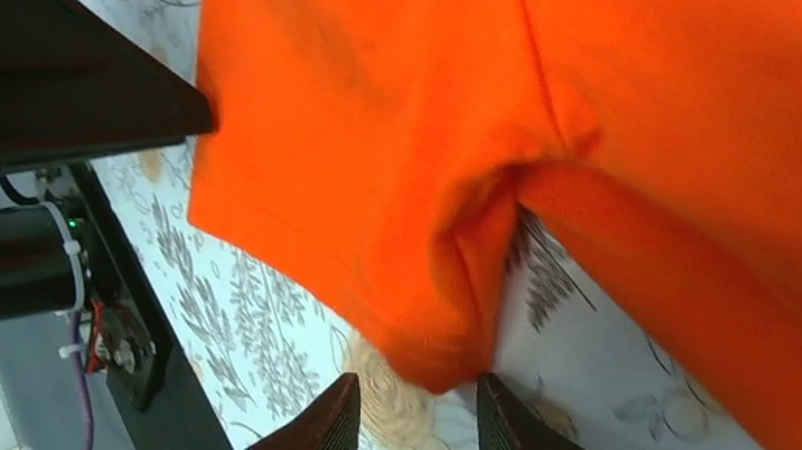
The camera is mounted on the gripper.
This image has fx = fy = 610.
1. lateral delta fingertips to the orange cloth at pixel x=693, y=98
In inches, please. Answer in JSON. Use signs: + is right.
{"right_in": 1.6}
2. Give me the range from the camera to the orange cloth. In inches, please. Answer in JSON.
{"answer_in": 3.4}
